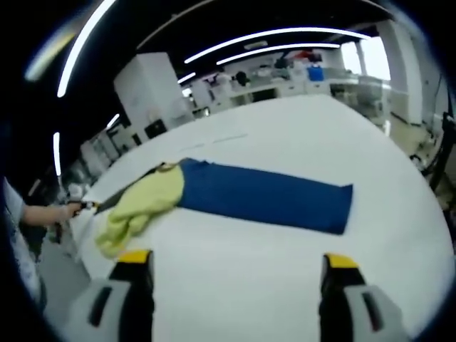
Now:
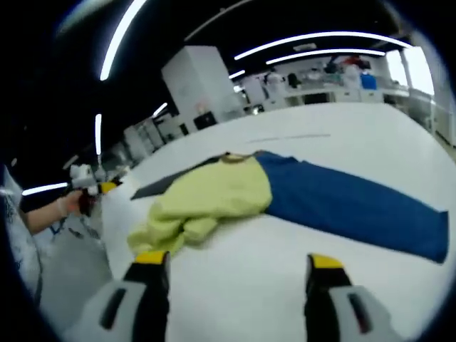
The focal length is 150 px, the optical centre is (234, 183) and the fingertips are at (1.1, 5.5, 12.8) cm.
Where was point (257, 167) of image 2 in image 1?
[179, 172]
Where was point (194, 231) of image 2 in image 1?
[135, 225]
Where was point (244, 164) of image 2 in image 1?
[171, 172]
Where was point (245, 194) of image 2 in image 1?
[163, 195]
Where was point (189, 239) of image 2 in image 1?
[133, 231]
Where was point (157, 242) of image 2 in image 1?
[115, 238]
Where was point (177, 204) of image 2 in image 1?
[124, 209]
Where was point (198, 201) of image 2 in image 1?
[137, 205]
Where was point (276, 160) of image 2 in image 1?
[194, 165]
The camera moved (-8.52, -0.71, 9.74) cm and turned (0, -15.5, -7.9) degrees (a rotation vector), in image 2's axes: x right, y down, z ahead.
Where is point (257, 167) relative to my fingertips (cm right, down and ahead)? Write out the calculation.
In image 1: (179, 172)
Lens distortion: too large to triangulate
Depth by eye: about 32.7 cm
Right of the camera: about 5.0 cm
Down from the camera: about -3.7 cm
From the fingertips = (right, down, depth) - fingertips = (5.0, -3.7, 32.7) - (1.1, 5.5, 12.8) = (3.9, -9.2, 19.9) cm
Between the fingers? no
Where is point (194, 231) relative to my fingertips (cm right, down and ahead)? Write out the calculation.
In image 1: (135, 225)
Lens distortion: too large to triangulate
Depth by eye: about 20.6 cm
Right of the camera: about -5.9 cm
Down from the camera: about 7.0 cm
From the fingertips = (right, down, depth) - fingertips = (-5.9, 7.0, 20.6) - (1.1, 5.5, 12.8) = (-7.0, 1.5, 7.8) cm
Between the fingers? no
